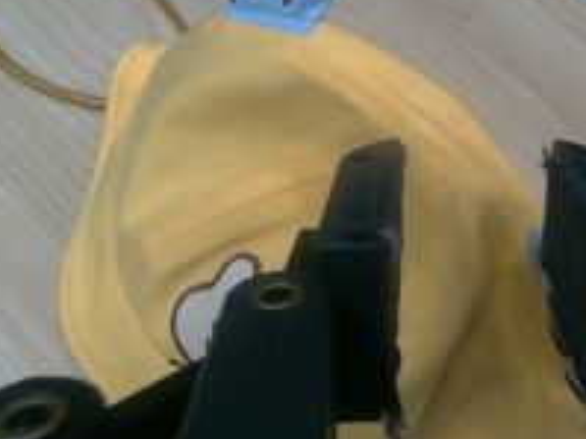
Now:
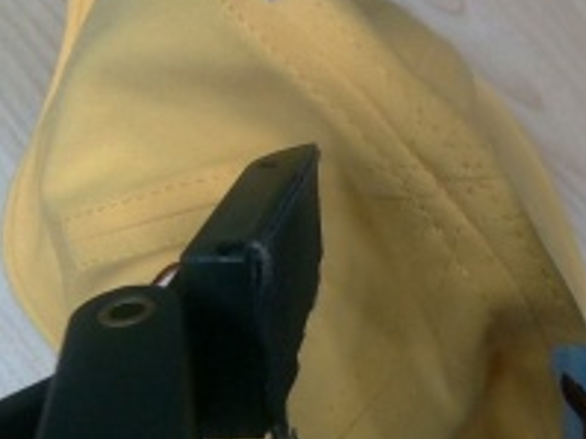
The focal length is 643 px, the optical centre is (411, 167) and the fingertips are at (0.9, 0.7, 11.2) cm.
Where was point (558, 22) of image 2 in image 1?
[495, 97]
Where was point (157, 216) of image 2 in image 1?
[221, 215]
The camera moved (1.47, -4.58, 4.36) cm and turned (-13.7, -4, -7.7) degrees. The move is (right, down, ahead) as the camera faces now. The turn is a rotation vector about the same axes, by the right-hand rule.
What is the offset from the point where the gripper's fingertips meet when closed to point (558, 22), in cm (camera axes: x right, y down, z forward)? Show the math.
In image 1: (495, 97)
Lens distortion: small
Corrected for the turn = (495, 97) rotated by (13.7, 4, 7.7) degrees = (567, -51)
Parallax in y = -51 − 22 = -73 px
Pixels from centre = -51 − 167 = -218 px
Depth = (focal length × move down − pixels from centre × move ahead) / parallax = (643 × (-4.58) − (-218) × 4.36) / (-73) = (-2944.94 − (-950.48)) / (-73) = -1994.46 / (-73) = 27.3 cm
Right of the camera = (x − centre x) × depth / focal length = (558 − 411) × 27.3 / 643 = 6.2 cm
Down from the camera = (y − centre y) × depth / focal length = (22 − 167) × 27.3 / 643 = -6.2 cm
From the fingertips = (right, down, depth) − fingertips = (6.2, -6.2, 27.3) − (0.9, 0.7, 11.2) = (5.3, -6.9, 16.1) cm
Would the fingertips close on that exact spot? no
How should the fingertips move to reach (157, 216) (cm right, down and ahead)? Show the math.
In image 1: (221, 215)
Lens distortion: small
Corrected for the turn = (221, 215) rotated by (13.7, 4, 7.7) degrees = (272, 38)
Parallax in y = 38 − 216 = -178 px
Pixels from centre = 38 − 167 = -129 px
Depth = (focal length × move down − pixels from centre × move ahead) / parallax = (643 × (-4.58) − (-129) × 4.36) / (-178) = (-2944.94 − (-562.44)) / (-178) = -2382.5 / (-178) = 13.4 cm
Right of the camera = (x − centre x) × depth / focal length = (157 − 411) × 13.4 / 643 = -5.3 cm
Down from the camera = (y − centre y) × depth / focal length = (216 − 167) × 13.4 / 643 = 1.0 cm
From the fingertips = (right, down, depth) − fingertips = (-5.3, 1.0, 13.4) − (0.9, 0.7, 11.2) = (-6.2, 0.3, 2.2) cm
Would the fingertips close on that exact spot? no
